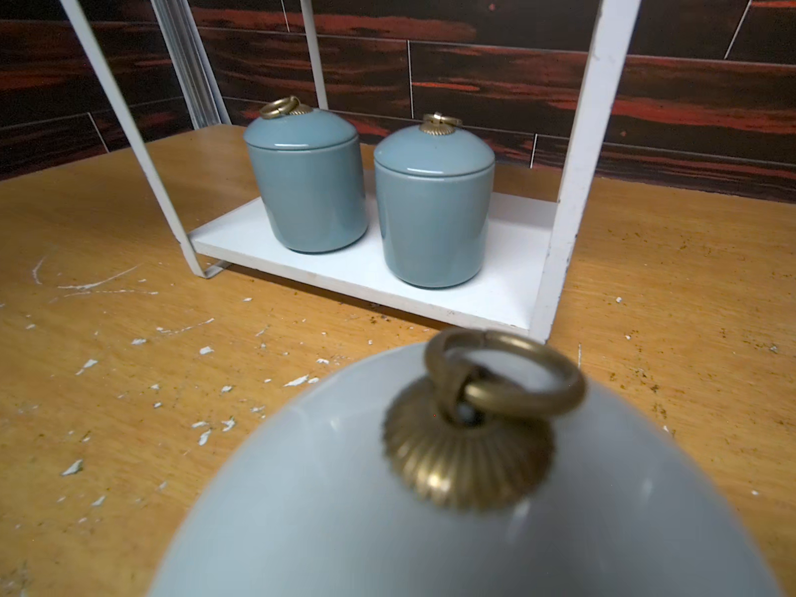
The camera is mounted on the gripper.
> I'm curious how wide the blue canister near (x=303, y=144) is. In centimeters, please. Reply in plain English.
About 7.4 cm.
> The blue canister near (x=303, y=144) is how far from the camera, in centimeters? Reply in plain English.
Maybe 21.9 cm.
